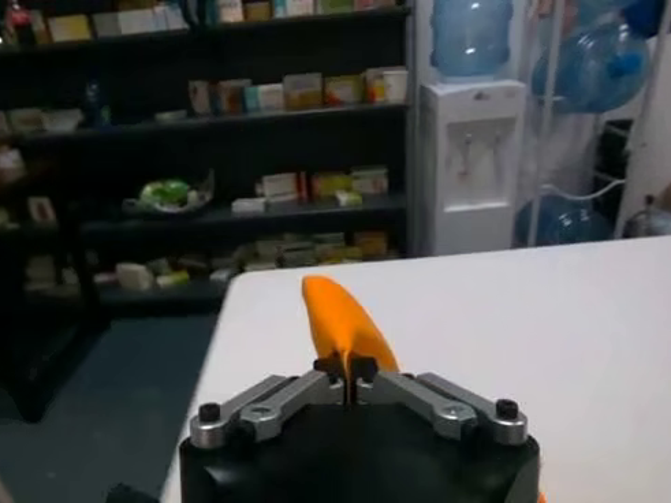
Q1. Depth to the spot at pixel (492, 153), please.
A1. About 1.59 m

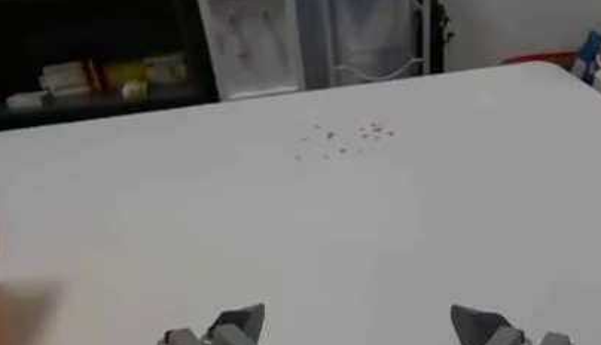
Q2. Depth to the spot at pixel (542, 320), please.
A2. About 0.30 m

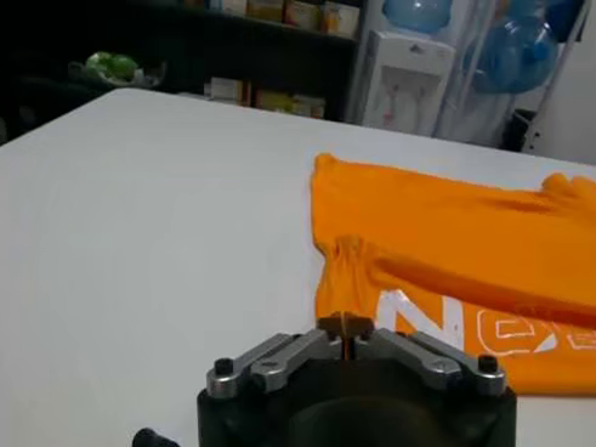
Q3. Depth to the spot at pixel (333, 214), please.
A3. About 0.38 m

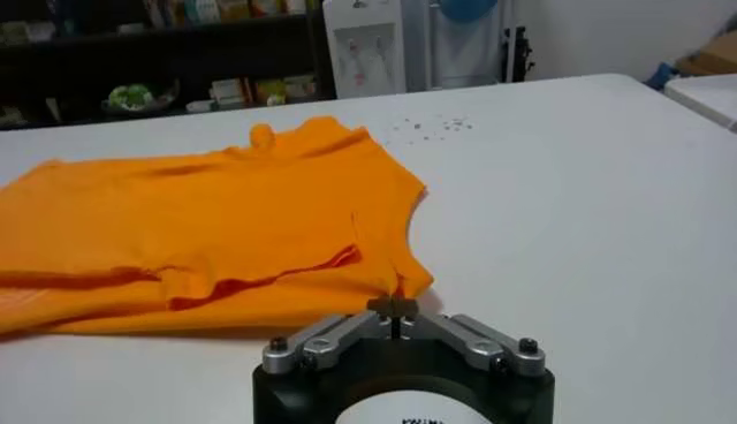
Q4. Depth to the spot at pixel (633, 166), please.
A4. About 0.37 m

